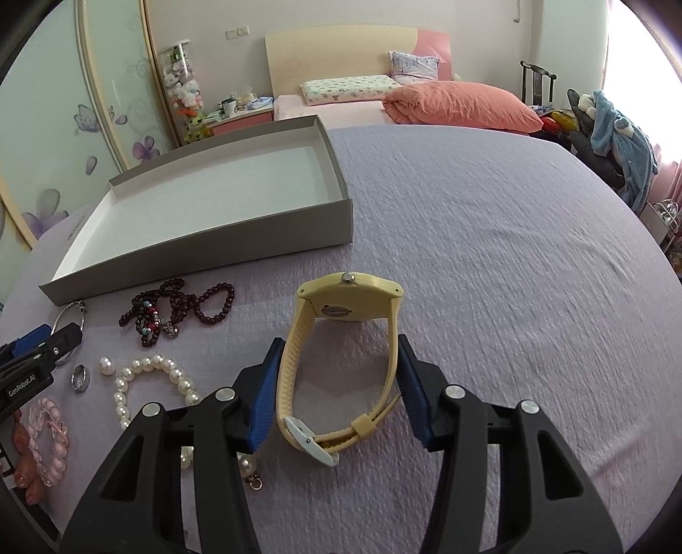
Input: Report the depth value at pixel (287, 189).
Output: 21.9cm
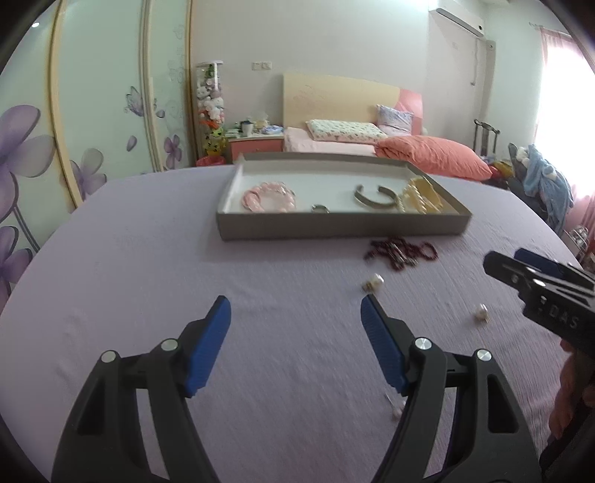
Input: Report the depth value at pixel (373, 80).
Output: 171.1cm
